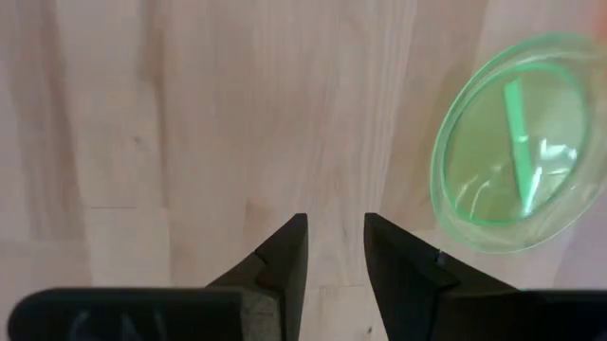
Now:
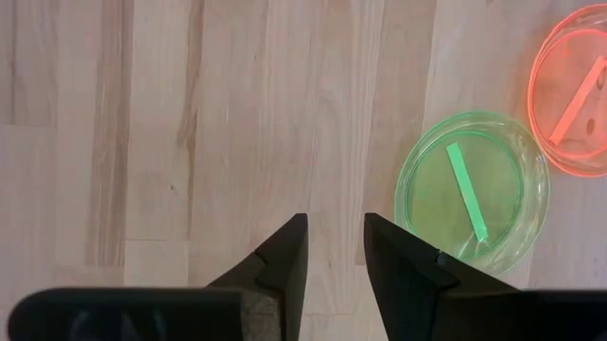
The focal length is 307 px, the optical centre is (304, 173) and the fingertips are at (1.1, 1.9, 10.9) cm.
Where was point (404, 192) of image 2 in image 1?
[445, 143]
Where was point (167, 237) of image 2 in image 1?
[136, 203]
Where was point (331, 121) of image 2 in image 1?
[355, 44]
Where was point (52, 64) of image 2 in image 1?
out of view
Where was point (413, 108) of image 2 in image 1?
[467, 28]
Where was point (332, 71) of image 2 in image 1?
out of view
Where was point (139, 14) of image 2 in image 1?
out of view
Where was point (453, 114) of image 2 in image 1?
[522, 39]
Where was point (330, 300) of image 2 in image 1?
[343, 271]
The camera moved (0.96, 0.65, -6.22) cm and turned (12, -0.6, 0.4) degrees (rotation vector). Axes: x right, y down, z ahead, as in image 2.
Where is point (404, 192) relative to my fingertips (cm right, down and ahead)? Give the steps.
Match in image 1: (445, 143)
Lens distortion: small
Corrected for the turn = (445, 143) rotated by (-12, 0.6, -0.4) degrees = (449, 207)
Disparity in x = 449 - 404 = 45 px
Pixels from centre = 449 - 304 = 145 px
Depth = (focal length * move right - pixels from centre * move ahead) / disparity = (307 * 0.96 - 145 * (-6.22)) / 45 = (294.72 - (-901.9)) / 45 = 1196.62 / 45 = 26.6 cm
Right of the camera = (x - centre x) * depth / focal length = (404 - 304) * 26.6 / 307 = 8.7 cm
Down from the camera = (y - centre y) * depth / focal length = (192 - 173) * 26.6 / 307 = 1.6 cm
From the fingertips = (right, down, depth) - fingertips = (8.7, 1.6, 26.6) - (1.1, 1.9, 10.9) = (7.6, -0.3, 15.7) cm
Between the fingers? no
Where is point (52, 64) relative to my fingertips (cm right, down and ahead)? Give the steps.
Match in image 1: out of view, so can't triangulate
Depth by eye ≈ 21.0 cm
Right of the camera ≈ -17.5 cm
Down from the camera ≈ -7.6 cm
From the fingertips = (right, down, depth) - fingertips = (-17.5, -7.6, 21.0) - (1.1, 1.9, 10.9) = (-18.6, -9.5, 10.1) cm
Between the fingers? no
